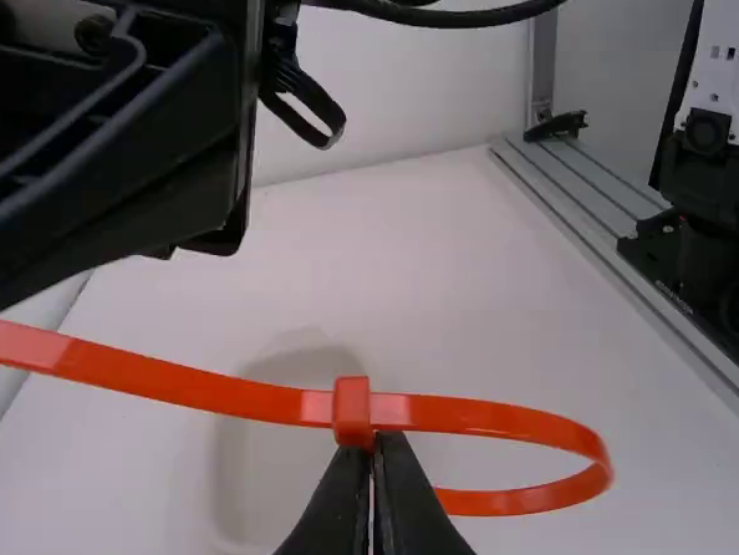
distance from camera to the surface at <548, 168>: 731 mm
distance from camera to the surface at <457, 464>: 381 mm
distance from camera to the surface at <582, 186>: 666 mm
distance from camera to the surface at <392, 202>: 780 mm
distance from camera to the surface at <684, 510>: 326 mm
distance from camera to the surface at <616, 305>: 503 mm
